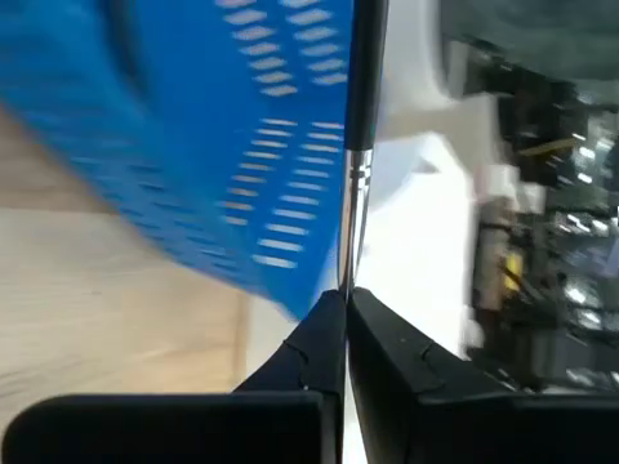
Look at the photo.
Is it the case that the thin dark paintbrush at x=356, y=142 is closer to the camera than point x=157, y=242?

Yes.

